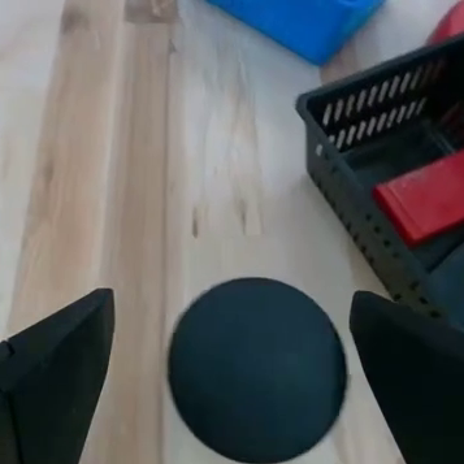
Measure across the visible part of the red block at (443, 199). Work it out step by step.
Real size ≈ 3.4 cm
Opposite edges: (429, 166), (455, 225)
Size in the image = √((455 - 429)² + (225 - 166)²) = 64 px
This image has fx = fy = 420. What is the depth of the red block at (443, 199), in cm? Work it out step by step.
Depth = focal length · real size / size in the image = 420 · 3.4 / 64 = 22.3 cm
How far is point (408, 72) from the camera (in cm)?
21.5
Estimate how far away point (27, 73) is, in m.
0.28
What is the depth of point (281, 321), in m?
0.11
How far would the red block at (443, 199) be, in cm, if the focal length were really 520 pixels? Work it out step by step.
Depth = focal length · real size / size in the image = 520 · 3.4 / 64 = 27.6 cm
